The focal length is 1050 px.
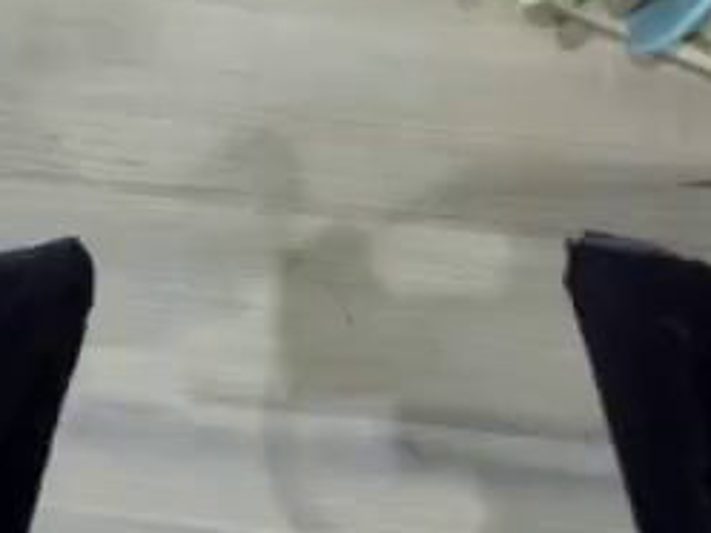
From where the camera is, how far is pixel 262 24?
47.1cm

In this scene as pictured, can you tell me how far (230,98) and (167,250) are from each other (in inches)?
2.95

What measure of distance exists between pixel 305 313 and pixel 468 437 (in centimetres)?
9.1

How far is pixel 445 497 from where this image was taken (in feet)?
1.566

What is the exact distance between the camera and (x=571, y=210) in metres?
0.473

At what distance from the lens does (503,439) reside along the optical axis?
476mm

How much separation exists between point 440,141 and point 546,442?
142mm

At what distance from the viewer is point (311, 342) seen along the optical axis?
1.560ft

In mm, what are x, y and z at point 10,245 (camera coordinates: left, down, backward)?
(158, -10, -474)

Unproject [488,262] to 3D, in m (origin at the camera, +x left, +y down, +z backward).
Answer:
(-0.059, -0.002, -0.474)

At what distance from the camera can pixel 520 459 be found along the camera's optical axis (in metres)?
0.477

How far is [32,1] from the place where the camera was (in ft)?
1.546

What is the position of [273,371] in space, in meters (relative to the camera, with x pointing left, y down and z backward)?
(0.037, 0.047, -0.476)

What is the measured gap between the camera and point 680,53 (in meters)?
0.460

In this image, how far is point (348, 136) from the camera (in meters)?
0.472

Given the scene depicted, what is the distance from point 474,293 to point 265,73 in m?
0.138

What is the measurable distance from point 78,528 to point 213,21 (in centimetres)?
23.8

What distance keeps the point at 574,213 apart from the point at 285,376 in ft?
0.490
